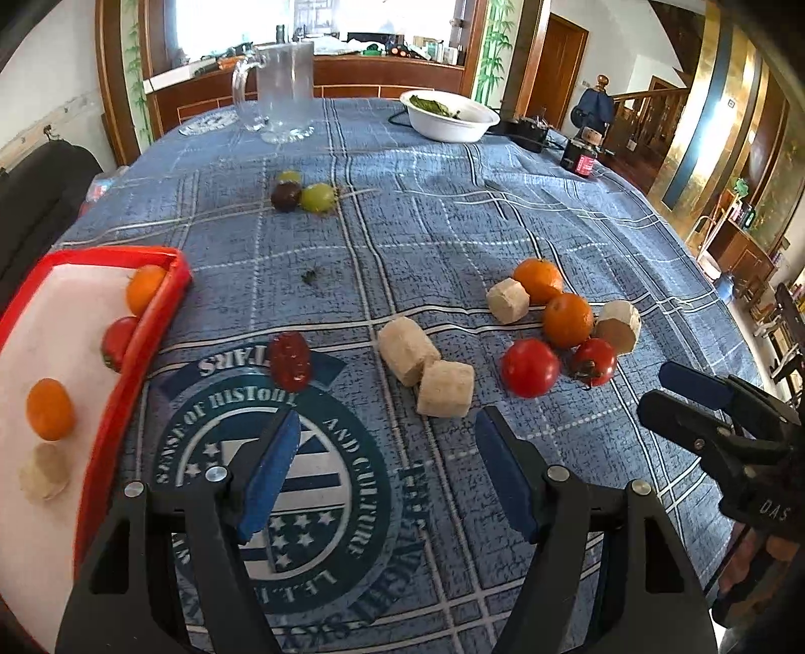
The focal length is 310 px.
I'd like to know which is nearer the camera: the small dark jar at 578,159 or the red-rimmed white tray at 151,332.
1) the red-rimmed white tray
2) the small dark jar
1
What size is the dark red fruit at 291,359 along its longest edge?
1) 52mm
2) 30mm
2
